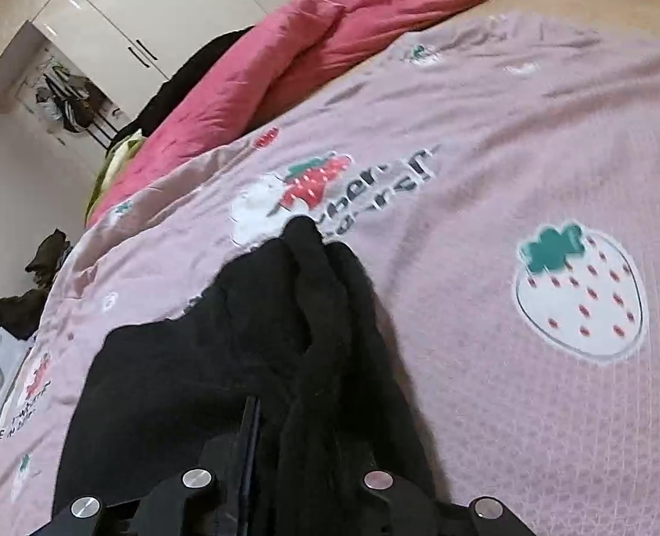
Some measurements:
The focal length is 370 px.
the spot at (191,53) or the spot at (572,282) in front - The spot at (572,282).
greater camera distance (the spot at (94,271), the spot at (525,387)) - The spot at (94,271).
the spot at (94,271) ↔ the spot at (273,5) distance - 88 in.
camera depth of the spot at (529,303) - 6 in.
